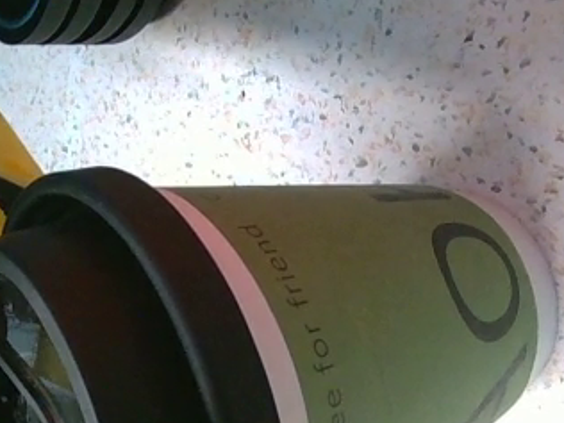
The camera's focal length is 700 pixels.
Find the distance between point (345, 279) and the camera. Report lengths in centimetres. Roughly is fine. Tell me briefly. From where the picture was taken, point (345, 279) is about 12 cm away.
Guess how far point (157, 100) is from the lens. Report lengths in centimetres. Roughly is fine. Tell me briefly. The depth of point (157, 100) is 29 cm.
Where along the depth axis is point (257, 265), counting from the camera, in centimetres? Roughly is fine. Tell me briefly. The range from the camera to point (257, 265) is 11 cm.
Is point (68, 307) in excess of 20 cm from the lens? no
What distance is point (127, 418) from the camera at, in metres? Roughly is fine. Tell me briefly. From where the picture was taken, point (127, 418) is about 0.09 m away.
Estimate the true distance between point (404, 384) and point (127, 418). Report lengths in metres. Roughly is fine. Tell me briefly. A string stretched from point (404, 384) to point (127, 418) would measure 0.05 m.
